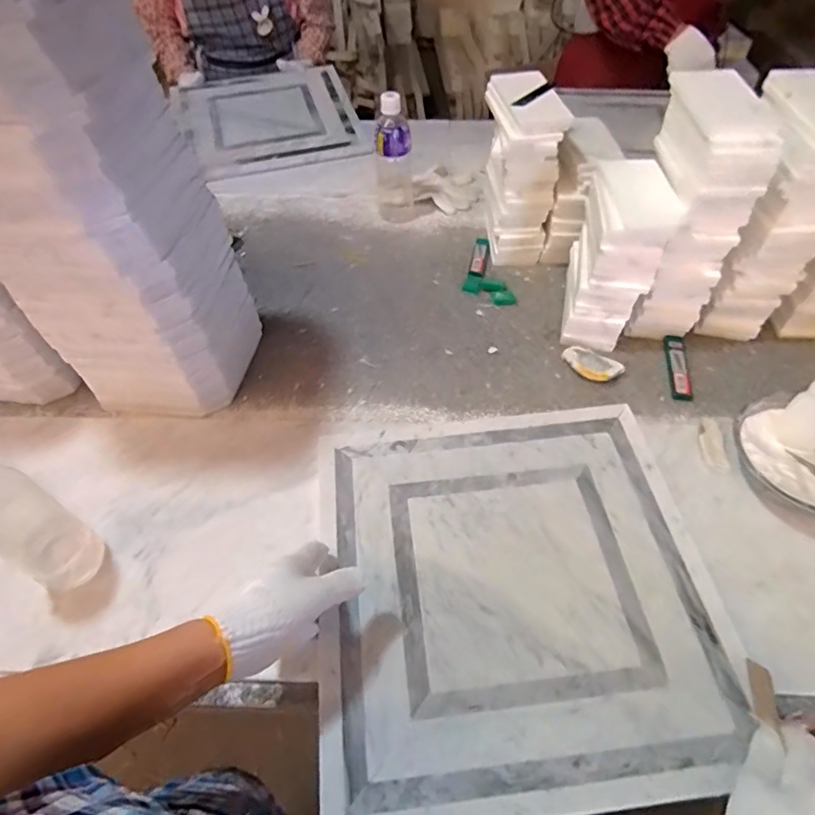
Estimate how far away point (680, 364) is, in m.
0.715
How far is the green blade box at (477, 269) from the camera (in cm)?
86.5
